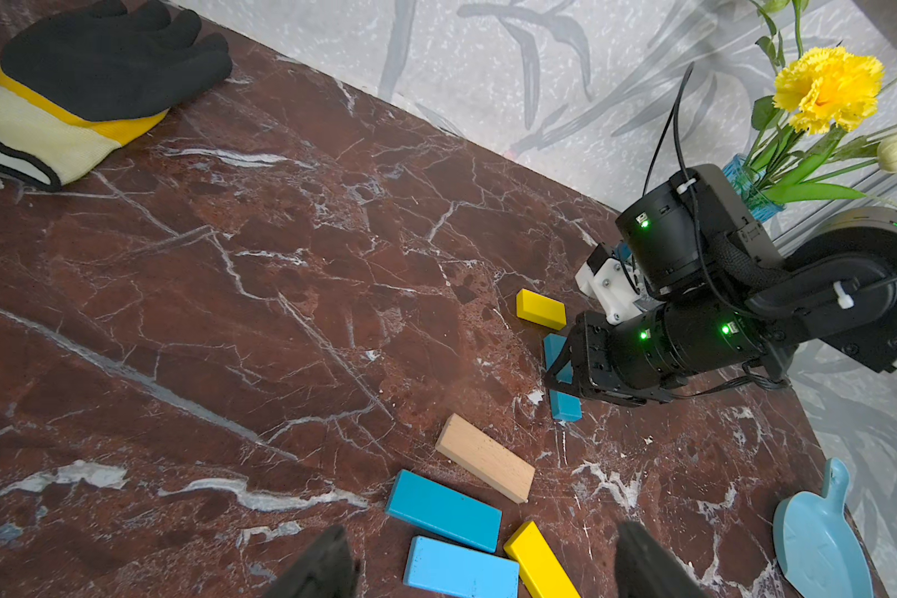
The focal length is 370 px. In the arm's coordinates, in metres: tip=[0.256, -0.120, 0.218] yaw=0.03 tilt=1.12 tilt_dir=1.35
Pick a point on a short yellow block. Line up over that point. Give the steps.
Short yellow block: pixel (537, 308)
Spot straight below the gripper: (340, 576)
Error right in the image ≈ 0.170 m
Error up in the image ≈ 0.252 m
Image right, in the arm's axes = (cos(yaw), sin(yaw)) = (cos(0.03), sin(0.03)) = (1.000, 0.030)
Image up, in the arm's axes = (-sin(yaw), cos(yaw)) = (-0.030, 1.000)
Move = error right · image right + error up · image up = 0.170 · (1.000, 0.030) + 0.252 · (-0.030, 1.000) = (0.162, 0.257) m
New position = tip + move = (0.256, -0.120) + (0.162, 0.257) = (0.418, 0.137) m
Distance to move = √(0.162² + 0.257²) = 0.304 m
Lined up before moving (within 0.02 m)? 0.304 ≥ 0.02, so no
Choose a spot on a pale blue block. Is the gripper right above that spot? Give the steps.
Pale blue block: pixel (452, 570)
Spot straight below the gripper: (340, 576)
Error right in the image ≈ 0.076 m
Error up in the image ≈ 0.004 m
Image right, in the arm's axes = (cos(yaw), sin(yaw)) = (cos(0.03), sin(0.03)) = (1.000, 0.030)
Image up, in the arm's axes = (-sin(yaw), cos(yaw)) = (-0.030, 1.000)
Move = error right · image right + error up · image up = 0.076 · (1.000, 0.030) + 0.004 · (-0.030, 1.000) = (0.076, 0.006) m
New position = tip + move = (0.256, -0.120) + (0.076, 0.006) = (0.332, -0.114) m
Distance to move = √(0.076² + 0.006²) = 0.076 m
Lined up (within 0.02 m)? 0.076 ≥ 0.02, so no
